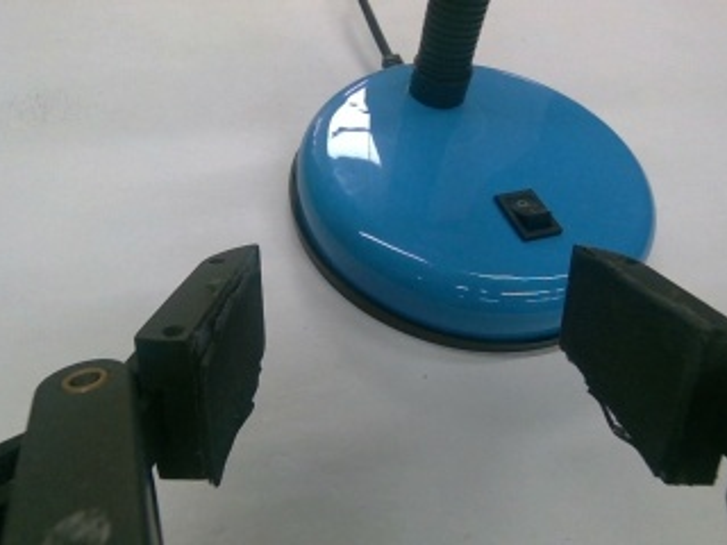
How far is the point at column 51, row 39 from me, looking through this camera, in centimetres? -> roughly 25.5 centimetres
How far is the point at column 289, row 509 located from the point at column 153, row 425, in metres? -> roughly 0.072 metres
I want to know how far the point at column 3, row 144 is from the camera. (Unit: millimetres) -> roughly 203 millimetres
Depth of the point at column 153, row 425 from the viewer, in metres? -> roughly 0.069 metres
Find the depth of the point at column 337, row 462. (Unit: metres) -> roughly 0.136 metres
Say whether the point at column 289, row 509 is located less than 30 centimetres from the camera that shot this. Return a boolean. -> true
